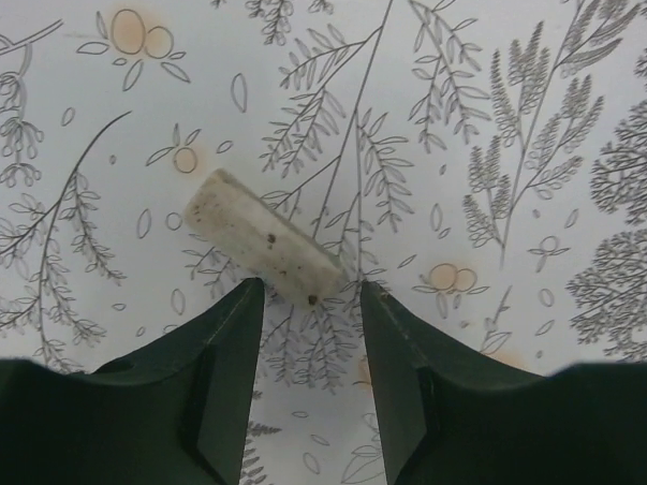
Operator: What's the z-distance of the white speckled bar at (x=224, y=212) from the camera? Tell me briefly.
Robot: Depth: 0.137m.
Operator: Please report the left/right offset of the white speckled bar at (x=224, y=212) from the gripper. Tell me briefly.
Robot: 0.028m left, roughly.
